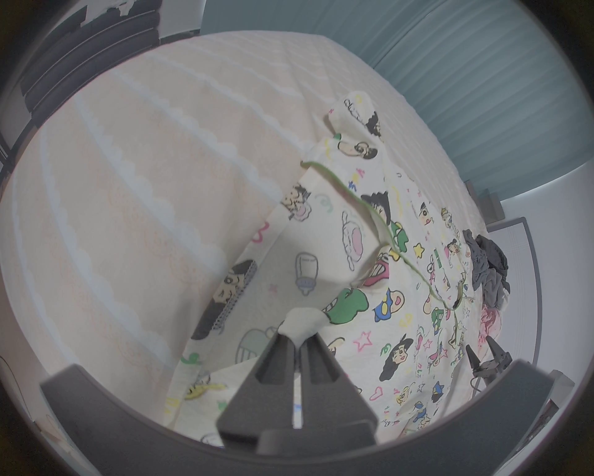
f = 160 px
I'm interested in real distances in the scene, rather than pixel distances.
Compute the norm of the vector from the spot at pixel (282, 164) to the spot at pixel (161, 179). about 11.4 centimeters
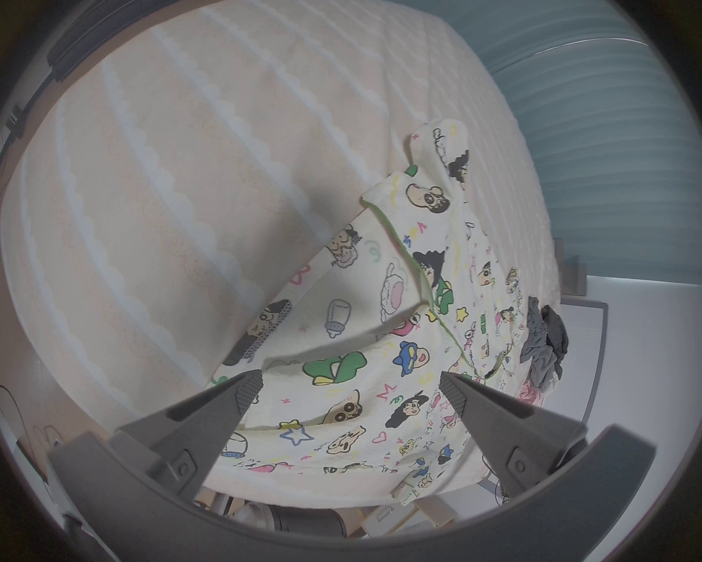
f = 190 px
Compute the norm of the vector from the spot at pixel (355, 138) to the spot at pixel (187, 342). about 24.1 centimeters
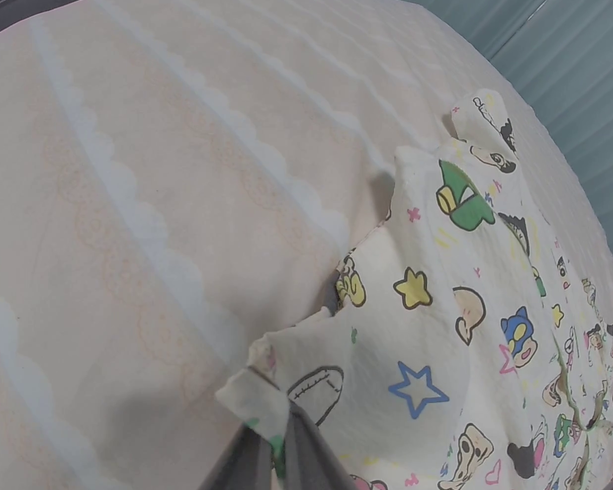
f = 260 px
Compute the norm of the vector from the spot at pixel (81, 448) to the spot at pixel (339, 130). about 23.0 centimeters
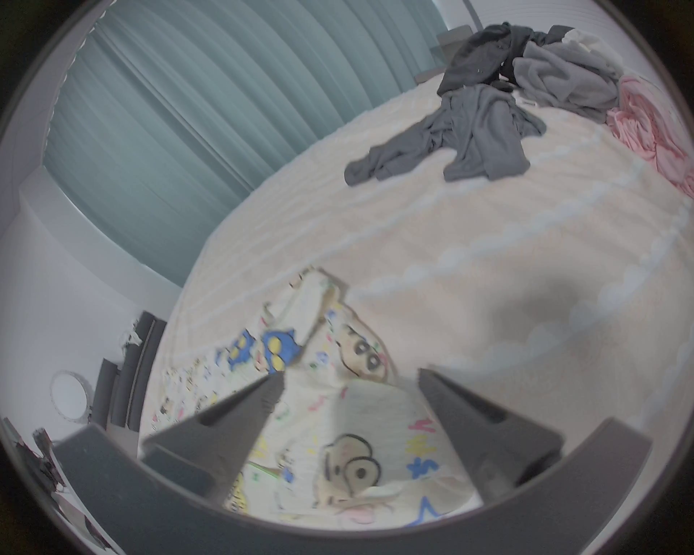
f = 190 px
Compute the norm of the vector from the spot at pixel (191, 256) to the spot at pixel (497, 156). about 226.5 centimeters
